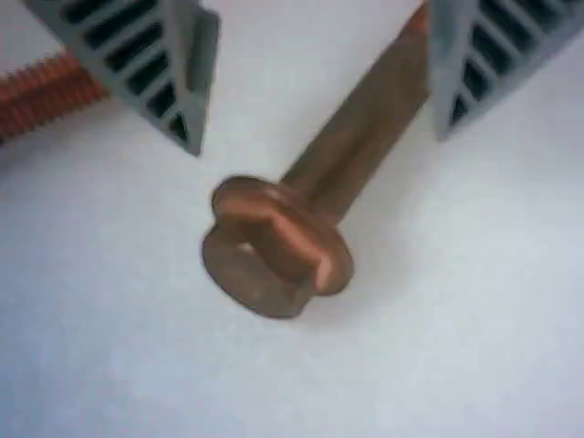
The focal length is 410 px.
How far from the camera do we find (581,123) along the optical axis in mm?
149

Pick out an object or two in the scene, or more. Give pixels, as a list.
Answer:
- bolt (293,229)
